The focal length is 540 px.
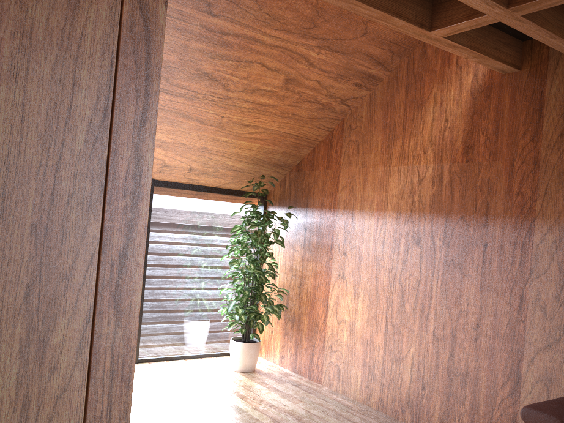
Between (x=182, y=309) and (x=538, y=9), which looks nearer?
(x=538, y=9)

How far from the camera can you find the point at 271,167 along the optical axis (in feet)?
15.9

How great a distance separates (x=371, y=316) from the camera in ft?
13.1

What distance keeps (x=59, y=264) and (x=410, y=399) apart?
9.71ft

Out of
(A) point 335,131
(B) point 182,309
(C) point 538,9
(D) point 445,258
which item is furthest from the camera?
(B) point 182,309

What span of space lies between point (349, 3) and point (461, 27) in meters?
0.59

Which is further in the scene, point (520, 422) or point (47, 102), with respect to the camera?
point (520, 422)

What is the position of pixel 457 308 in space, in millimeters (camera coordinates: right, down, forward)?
(1107, 612, 3403)

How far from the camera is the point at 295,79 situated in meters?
3.88

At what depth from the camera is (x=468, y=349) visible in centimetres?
332

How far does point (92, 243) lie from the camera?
4.41 feet

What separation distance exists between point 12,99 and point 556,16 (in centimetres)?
247

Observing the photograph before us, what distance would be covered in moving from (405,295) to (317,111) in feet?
5.16

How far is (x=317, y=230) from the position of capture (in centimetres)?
460

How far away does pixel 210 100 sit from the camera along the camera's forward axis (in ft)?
12.7

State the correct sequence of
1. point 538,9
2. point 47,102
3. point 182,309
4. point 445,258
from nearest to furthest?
point 47,102, point 538,9, point 445,258, point 182,309

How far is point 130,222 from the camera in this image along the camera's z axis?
1.40 meters

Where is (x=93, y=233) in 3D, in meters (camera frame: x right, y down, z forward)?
(-0.47, 0.05, 1.35)

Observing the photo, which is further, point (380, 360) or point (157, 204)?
point (157, 204)

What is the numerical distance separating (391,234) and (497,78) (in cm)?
125

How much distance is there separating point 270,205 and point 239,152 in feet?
2.76

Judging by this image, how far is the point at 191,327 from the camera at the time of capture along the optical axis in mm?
4861

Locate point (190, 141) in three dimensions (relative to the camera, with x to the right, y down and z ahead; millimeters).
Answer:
(-714, -544, 4242)
